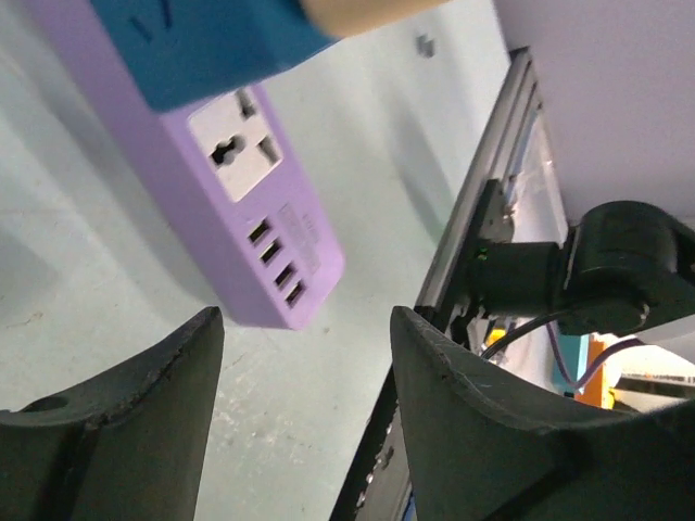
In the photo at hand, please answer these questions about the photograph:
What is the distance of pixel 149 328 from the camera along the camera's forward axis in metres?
0.17

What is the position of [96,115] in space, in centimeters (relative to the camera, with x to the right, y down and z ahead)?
(-8.6, -5.0, 15.3)

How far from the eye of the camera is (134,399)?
74 millimetres

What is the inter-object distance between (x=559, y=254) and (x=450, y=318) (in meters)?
0.10

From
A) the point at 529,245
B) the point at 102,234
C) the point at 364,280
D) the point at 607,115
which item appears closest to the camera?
the point at 102,234

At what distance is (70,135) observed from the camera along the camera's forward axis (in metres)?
0.15

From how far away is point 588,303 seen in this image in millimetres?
326

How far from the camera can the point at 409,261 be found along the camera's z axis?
1.091ft

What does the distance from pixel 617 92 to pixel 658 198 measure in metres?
0.17

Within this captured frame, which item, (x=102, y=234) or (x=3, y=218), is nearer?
(x=3, y=218)

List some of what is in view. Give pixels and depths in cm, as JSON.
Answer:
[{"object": "purple power strip", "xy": [257, 233], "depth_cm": 17.9}, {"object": "blue adapter", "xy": [198, 43], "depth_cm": 11.2}]

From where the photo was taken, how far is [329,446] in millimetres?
257

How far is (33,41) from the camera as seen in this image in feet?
0.45

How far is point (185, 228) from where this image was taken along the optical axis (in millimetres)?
174

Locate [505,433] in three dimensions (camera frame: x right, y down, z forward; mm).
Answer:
(20, 23, 62)

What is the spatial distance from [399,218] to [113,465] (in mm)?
270

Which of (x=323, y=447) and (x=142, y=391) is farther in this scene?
(x=323, y=447)

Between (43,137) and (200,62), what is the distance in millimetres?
64
